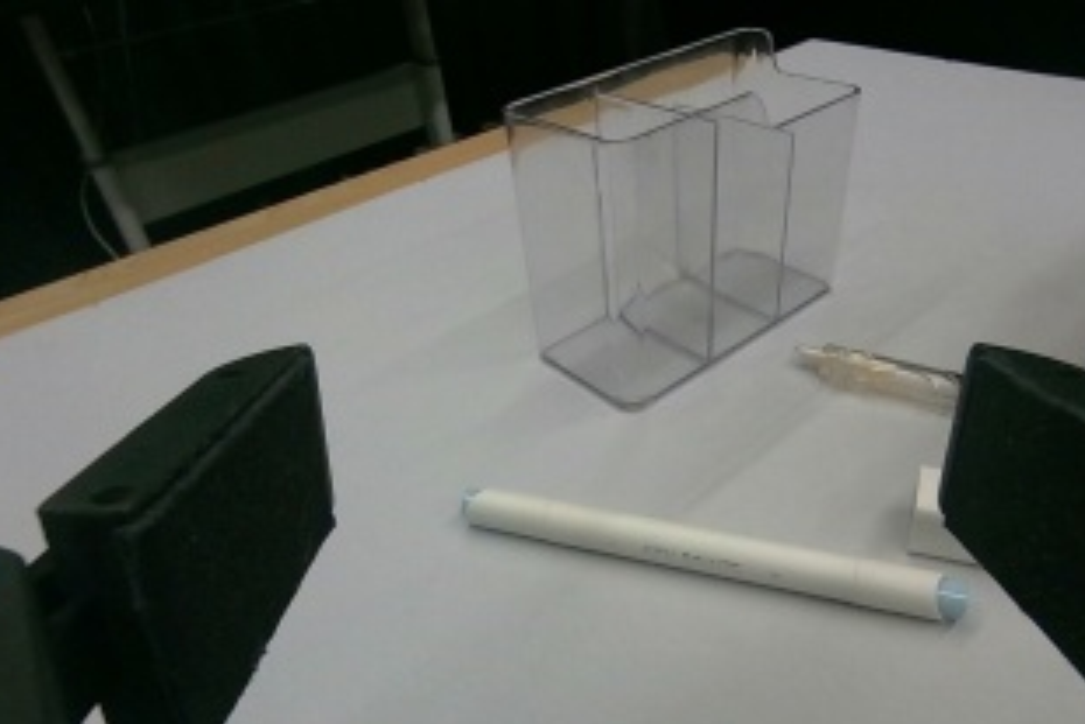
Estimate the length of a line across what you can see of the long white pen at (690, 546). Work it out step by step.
True span ≈ 14.6 cm
Edge pixels: (462, 501), (963, 601)
Span in the image = √((963 - 462)² + (601 - 501)²) = 511 px
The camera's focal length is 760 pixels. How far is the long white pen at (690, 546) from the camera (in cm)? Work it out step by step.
Distance from the camera = focal length · true span / span in the image = 760 · 14.6 / 511 = 21.7 cm
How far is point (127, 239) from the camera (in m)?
1.533
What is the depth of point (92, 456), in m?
0.293
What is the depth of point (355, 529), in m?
0.250
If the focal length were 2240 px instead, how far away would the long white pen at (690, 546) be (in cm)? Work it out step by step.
Distance from the camera = focal length · true span / span in the image = 2240 · 14.6 / 511 = 64.0 cm
